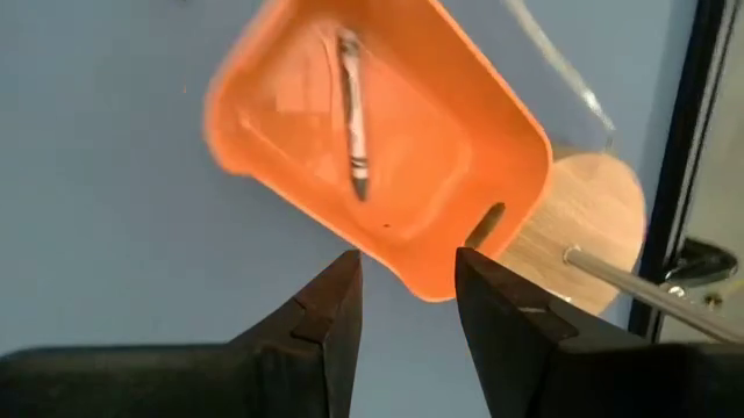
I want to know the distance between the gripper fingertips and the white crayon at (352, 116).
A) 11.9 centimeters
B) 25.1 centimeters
A

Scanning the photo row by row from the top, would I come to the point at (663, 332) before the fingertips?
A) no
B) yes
A

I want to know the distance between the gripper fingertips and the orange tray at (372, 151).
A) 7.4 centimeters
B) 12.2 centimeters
B

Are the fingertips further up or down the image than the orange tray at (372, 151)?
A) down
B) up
A

